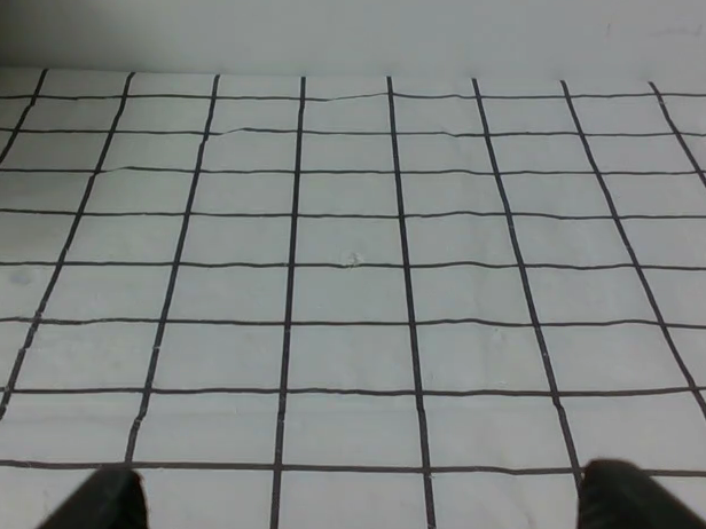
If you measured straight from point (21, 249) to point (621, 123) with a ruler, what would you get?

30.3 cm.

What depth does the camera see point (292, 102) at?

55.4 cm.

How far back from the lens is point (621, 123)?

53.8 cm.

